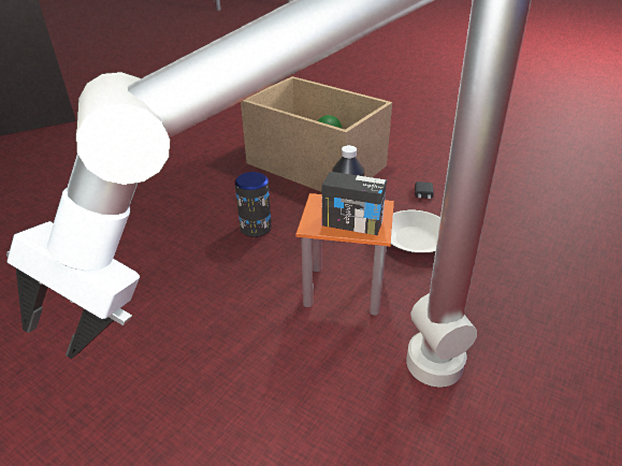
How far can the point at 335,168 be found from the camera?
40.31 inches

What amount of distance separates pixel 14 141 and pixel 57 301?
734 mm

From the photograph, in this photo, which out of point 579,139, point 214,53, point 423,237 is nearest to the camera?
point 214,53

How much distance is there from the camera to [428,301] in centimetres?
71.0

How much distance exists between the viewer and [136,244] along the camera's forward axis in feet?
3.341

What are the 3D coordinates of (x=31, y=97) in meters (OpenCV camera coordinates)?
(-0.780, -0.380, 1.407)

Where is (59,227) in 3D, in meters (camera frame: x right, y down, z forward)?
(-0.211, -0.005, 0.423)

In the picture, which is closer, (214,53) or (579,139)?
(214,53)

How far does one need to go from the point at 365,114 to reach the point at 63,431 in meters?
0.910

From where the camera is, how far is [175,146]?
53.76 inches

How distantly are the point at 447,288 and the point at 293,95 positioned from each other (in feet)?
2.791

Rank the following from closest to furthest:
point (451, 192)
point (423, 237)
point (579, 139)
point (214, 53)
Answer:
point (214, 53) < point (451, 192) < point (423, 237) < point (579, 139)

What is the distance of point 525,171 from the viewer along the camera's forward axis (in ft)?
4.082

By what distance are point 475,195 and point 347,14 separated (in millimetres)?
257

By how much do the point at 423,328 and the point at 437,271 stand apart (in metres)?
0.108

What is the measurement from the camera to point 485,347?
0.793m

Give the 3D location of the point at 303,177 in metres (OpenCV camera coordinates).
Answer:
(-0.017, -0.132, 1.186)

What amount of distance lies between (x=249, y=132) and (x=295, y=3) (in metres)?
0.845

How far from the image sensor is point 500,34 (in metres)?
0.444

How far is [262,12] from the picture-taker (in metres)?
2.573

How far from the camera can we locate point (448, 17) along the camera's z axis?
248.0 cm
